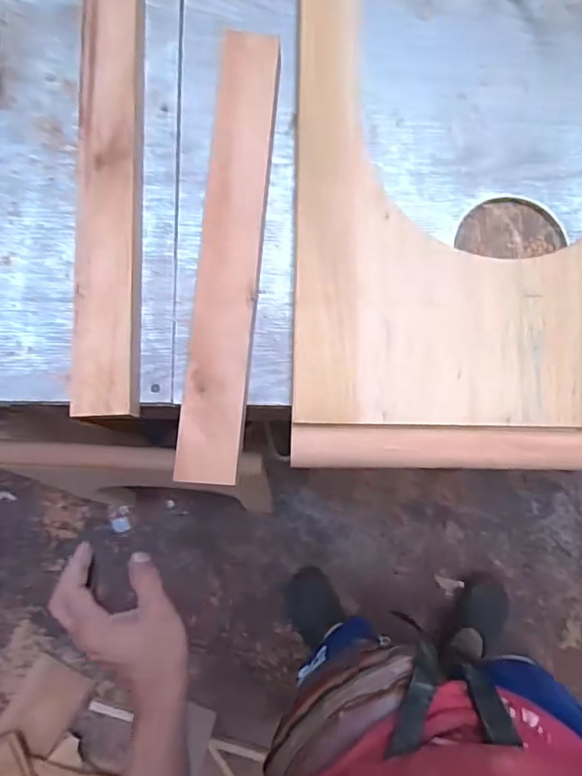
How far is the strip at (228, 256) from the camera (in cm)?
47.1
